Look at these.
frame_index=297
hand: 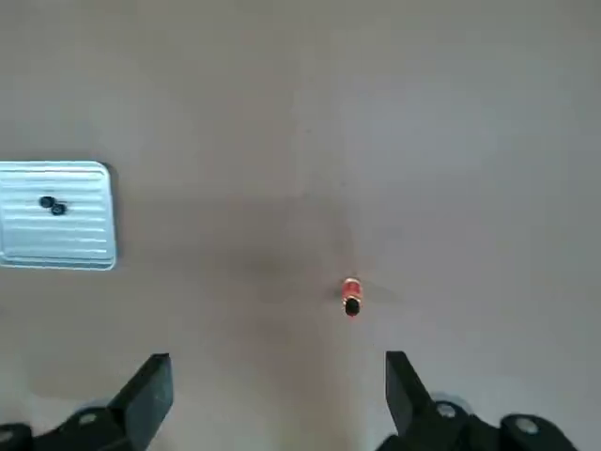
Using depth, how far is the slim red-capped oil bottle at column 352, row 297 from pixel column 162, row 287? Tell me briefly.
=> Close to 14 inches.
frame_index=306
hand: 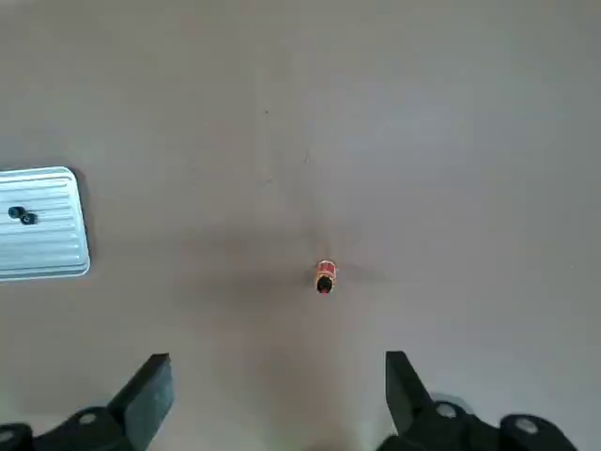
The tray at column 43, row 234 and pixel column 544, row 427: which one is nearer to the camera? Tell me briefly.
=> Going with pixel column 544, row 427.
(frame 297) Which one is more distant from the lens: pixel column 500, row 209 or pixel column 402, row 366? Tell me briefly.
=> Pixel column 500, row 209, I'd say.
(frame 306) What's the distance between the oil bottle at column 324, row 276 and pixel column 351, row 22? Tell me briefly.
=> About 16 inches.
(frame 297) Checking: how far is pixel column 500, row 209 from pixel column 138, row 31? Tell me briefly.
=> About 26 inches.
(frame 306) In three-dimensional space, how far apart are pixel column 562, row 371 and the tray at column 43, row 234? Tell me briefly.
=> About 37 inches.
